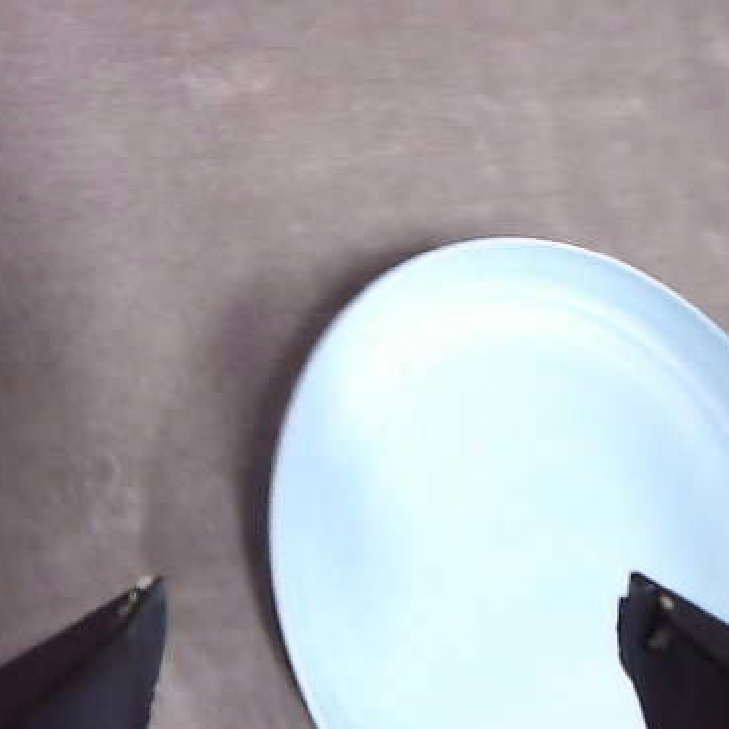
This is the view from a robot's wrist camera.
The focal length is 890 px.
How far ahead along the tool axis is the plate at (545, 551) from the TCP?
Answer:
14.7 cm
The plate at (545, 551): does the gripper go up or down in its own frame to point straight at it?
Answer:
Down
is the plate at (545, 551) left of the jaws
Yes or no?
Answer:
No
